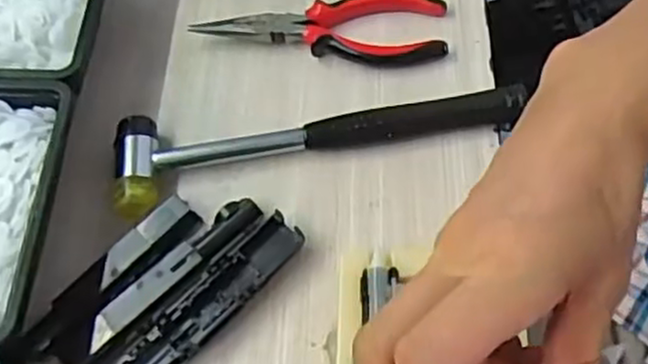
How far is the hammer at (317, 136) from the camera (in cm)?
41.8
